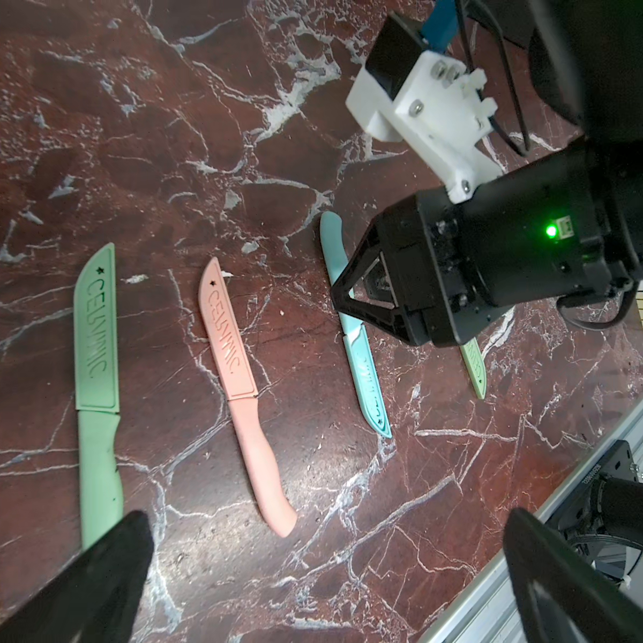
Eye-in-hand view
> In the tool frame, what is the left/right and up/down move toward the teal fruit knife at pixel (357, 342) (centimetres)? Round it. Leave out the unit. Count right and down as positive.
2, 5
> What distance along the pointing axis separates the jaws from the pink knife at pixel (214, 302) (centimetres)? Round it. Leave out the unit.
14
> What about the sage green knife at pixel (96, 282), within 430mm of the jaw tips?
yep
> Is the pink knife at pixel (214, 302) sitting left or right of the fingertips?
left
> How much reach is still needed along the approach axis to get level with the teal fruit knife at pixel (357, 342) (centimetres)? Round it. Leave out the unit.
18
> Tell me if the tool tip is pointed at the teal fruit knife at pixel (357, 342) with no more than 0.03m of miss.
nope
